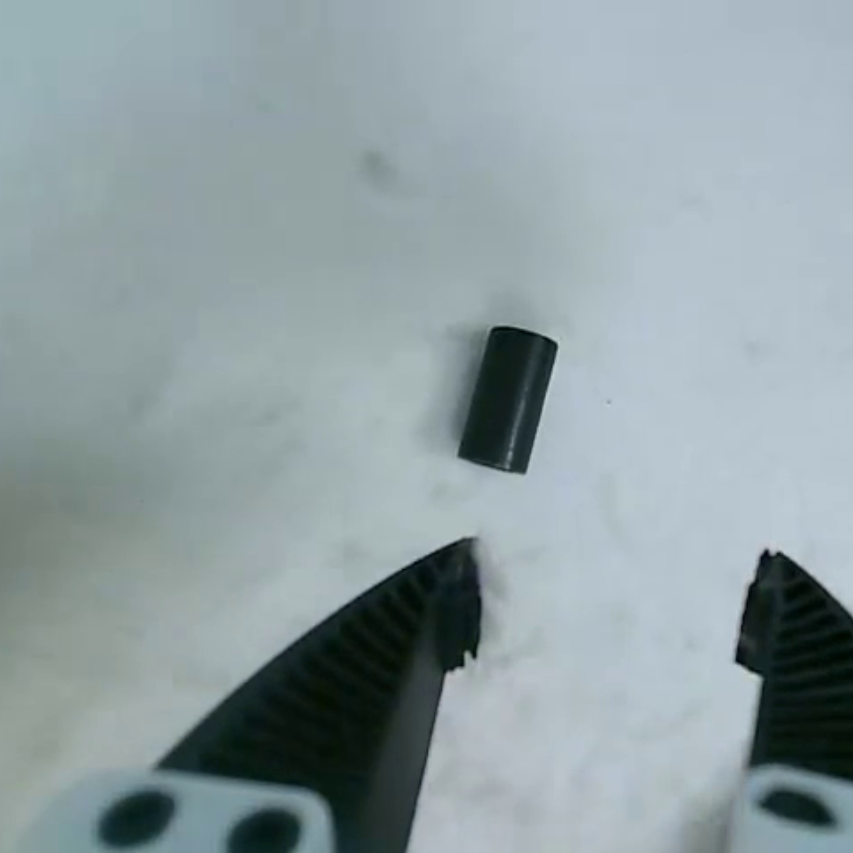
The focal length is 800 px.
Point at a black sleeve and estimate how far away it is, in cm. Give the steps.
Pixel: (509, 400)
Endpoints: (490, 466), (525, 330)
Span in the image = √((525 - 490)² + (466 - 330)²) = 140 px
Physical span ≈ 3.3 cm
Depth = focal length × physical span / span in the image = 800 × 3.3 / 140 = 18.9 cm
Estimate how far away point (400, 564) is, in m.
0.198
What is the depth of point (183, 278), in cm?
18.9
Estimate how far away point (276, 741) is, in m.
0.087
